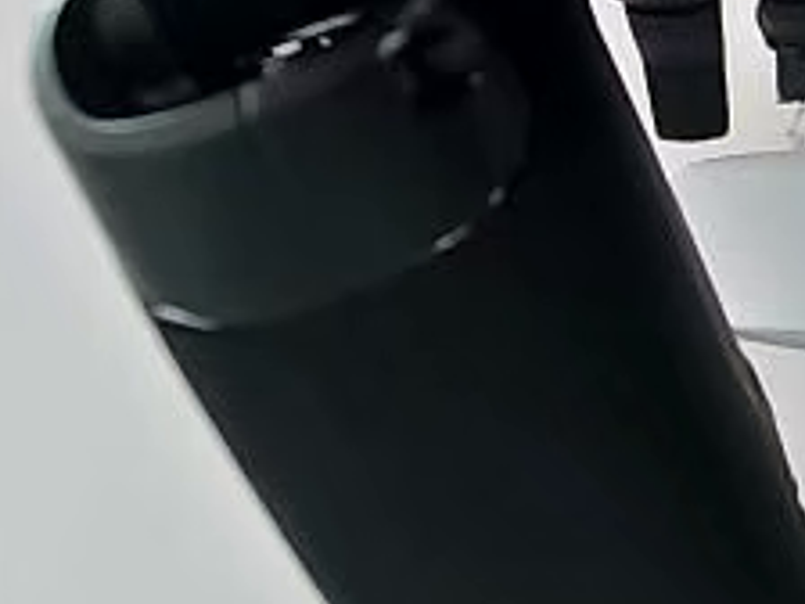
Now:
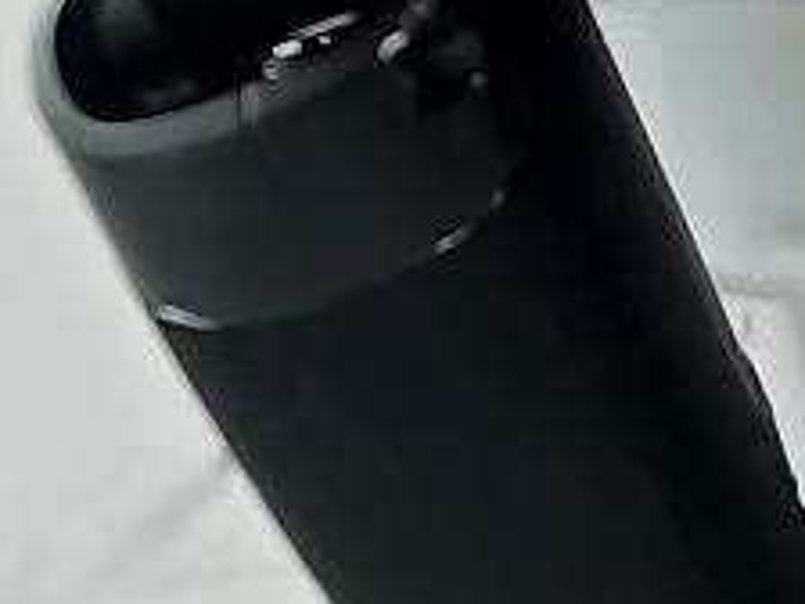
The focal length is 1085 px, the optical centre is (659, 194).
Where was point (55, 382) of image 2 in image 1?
hidden
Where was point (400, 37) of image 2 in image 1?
on the gripper
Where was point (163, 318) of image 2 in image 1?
on the gripper
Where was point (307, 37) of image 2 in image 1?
on the gripper
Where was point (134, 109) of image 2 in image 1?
on the gripper
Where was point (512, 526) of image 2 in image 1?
on the gripper
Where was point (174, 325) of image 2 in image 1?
on the gripper
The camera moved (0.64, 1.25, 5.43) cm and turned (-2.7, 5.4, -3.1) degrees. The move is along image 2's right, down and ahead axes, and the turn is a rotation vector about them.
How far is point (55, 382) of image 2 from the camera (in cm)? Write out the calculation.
Same point in image 1: hidden, so can't triangulate
Depth ≈ 46.3 cm
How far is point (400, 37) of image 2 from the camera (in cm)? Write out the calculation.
Same point in image 1: it moves with the camera, so can't triangulate
Depth ≈ 5.8 cm
